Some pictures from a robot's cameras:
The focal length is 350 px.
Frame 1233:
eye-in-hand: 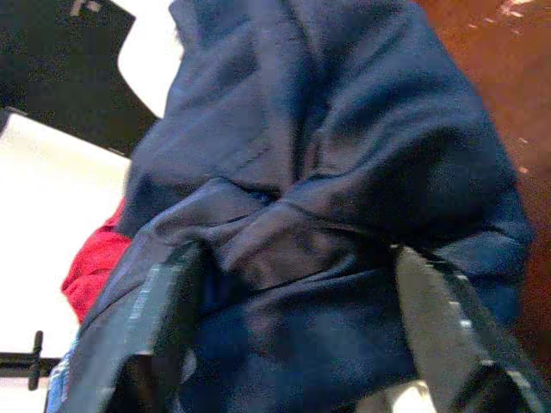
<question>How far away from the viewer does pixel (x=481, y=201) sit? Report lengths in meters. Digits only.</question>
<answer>0.093</answer>
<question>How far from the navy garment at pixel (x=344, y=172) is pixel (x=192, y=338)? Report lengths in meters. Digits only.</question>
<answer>0.064</answer>
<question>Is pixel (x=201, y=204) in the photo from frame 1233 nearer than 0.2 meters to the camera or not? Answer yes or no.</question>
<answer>Yes</answer>
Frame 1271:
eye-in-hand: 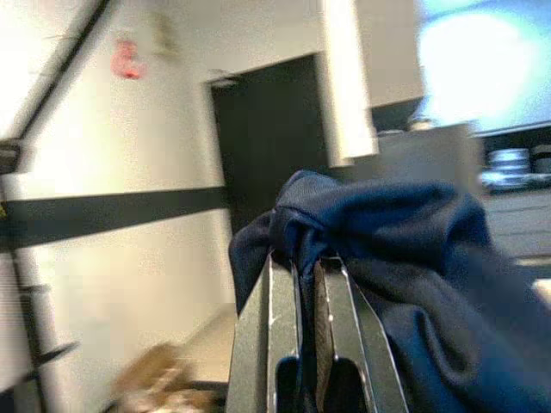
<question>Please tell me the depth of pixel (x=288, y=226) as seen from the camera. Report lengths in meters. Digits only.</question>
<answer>0.089</answer>
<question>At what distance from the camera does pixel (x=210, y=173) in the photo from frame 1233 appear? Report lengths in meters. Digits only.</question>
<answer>0.124</answer>
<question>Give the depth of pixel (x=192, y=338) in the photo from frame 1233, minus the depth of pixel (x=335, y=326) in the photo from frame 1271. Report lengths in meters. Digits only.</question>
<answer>0.026</answer>
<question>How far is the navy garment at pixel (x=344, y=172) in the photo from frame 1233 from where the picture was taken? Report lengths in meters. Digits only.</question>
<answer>0.103</answer>
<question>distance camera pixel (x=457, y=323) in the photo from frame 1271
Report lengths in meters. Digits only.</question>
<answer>0.084</answer>
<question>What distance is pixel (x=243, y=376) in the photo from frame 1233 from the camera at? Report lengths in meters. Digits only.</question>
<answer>0.100</answer>
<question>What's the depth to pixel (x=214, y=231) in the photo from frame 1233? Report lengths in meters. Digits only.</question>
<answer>0.110</answer>
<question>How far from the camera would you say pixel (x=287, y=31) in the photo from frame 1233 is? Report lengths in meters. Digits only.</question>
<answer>0.112</answer>
